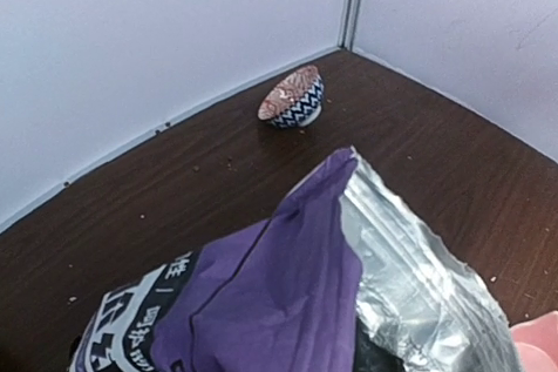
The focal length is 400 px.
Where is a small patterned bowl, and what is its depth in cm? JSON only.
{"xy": [291, 106], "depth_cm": 54.0}
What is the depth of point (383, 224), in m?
0.160
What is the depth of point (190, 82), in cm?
61.4
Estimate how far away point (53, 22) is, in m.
0.371
